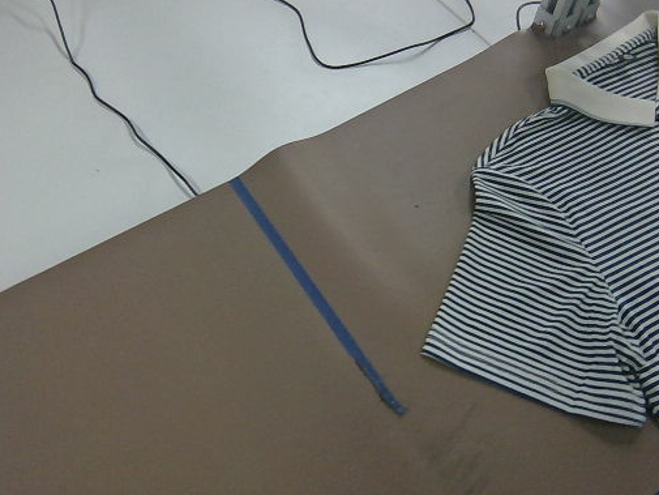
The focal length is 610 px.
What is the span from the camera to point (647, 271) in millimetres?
501

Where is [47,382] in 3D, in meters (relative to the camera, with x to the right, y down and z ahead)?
(-0.210, 0.100, 0.457)

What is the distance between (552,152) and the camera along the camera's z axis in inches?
22.16

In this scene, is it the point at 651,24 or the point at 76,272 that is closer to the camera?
the point at 76,272

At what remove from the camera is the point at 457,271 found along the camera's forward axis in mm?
500

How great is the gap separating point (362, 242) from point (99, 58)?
1.567 ft

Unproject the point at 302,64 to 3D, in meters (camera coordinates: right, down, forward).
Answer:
(-0.035, -0.233, 0.775)

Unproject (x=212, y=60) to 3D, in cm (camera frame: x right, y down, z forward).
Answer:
(-15.0, -23.8, 77.7)

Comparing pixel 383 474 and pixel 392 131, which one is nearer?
pixel 383 474

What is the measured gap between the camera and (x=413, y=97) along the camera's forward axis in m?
0.602

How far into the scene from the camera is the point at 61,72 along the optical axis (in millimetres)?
766

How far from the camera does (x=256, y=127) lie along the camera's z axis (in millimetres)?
721

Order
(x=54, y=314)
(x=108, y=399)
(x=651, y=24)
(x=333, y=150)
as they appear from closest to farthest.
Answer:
(x=108, y=399) < (x=54, y=314) < (x=333, y=150) < (x=651, y=24)

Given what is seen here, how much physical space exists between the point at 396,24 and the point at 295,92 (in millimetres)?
182

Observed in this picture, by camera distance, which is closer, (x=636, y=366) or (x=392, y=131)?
(x=636, y=366)

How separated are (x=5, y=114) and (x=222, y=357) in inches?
18.50

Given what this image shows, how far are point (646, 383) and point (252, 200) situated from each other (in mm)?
347

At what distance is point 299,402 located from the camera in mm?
447

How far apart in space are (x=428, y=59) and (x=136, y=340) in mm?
520

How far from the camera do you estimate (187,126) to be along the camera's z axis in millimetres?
722

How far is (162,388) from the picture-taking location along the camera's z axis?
454 mm

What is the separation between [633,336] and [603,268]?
0.069 m

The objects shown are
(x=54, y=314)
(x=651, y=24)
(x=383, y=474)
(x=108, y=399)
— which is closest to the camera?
(x=383, y=474)
